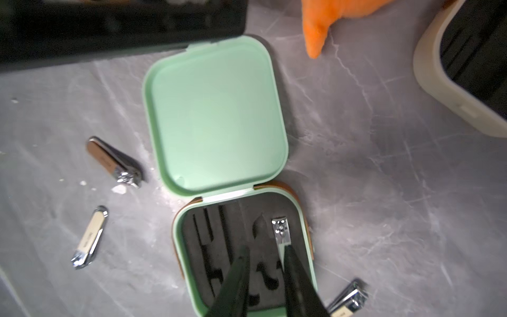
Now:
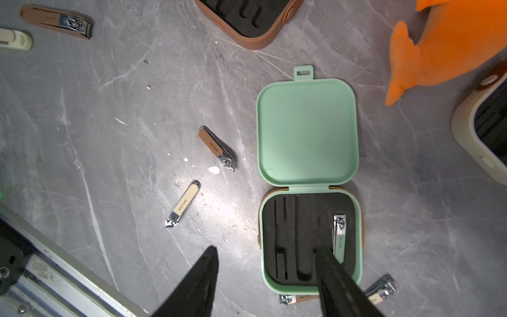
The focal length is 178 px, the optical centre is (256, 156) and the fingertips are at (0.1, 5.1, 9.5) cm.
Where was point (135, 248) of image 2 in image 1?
[55, 297]
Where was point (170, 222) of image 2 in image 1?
[75, 264]
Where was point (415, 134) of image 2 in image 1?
[366, 91]
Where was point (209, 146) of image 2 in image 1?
[101, 162]
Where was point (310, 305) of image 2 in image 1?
out of view
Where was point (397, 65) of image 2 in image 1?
out of view
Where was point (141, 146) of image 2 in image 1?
[27, 176]
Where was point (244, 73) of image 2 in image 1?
[126, 56]
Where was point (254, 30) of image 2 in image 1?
out of view
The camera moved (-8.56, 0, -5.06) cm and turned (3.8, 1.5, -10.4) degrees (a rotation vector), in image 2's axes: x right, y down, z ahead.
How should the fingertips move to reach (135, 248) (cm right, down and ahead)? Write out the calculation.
Same point in image 1: (55, 297)
Lens distortion: small
Corrected for the turn = (55, 297) rotated by (-3.8, -1.5, 10.4) degrees = (8, 279)
Shift in x = 8 - 135 = -127 px
Pixels from centre = 8 - 256 = -248 px
Depth = (focal length * move right - pixels from centre * move ahead) / shift = (178 * (-8.56) - (-248) * (-5.06)) / (-127) = (-1523.68 - 1254.88) / (-127) = -2778.56 / (-127) = 21.9 cm
Right of the camera: about -15.0 cm
Down from the camera: about 10.6 cm
From the fingertips = (right, down, depth) - fingertips = (-15.0, 10.6, 21.9) - (0.1, 5.1, 9.5) = (-15.1, 5.5, 12.4) cm
Would closing now pinch that exact spot? no
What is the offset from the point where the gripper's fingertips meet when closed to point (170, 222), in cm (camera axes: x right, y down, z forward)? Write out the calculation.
Same point in image 1: (75, 264)
Lens distortion: small
Corrected for the turn = (75, 264) rotated by (-3.8, -1.5, 10.4) degrees = (39, 246)
Shift in x = 39 - 170 = -131 px
Pixels from centre = 39 - 256 = -217 px
Depth = (focal length * move right - pixels from centre * move ahead) / shift = (178 * (-8.56) - (-217) * (-5.06)) / (-131) = (-1523.68 - 1098.02) / (-131) = -2621.7 / (-131) = 20.0 cm
Right of the camera: about -9.7 cm
Down from the camera: about 7.0 cm
From the fingertips = (right, down, depth) - fingertips = (-9.7, 7.0, 20.0) - (0.1, 5.1, 9.5) = (-9.8, 1.9, 10.5) cm
Would closing now pinch that exact spot? no
